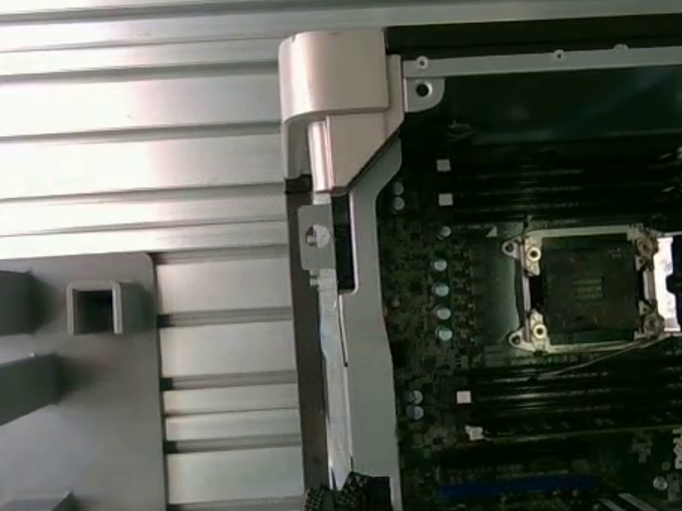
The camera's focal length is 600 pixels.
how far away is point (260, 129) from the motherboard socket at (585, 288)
Roughly 223 millimeters.
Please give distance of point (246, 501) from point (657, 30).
Roughly 323 millimeters.
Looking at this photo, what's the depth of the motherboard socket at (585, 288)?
Roughly 370 millimeters.
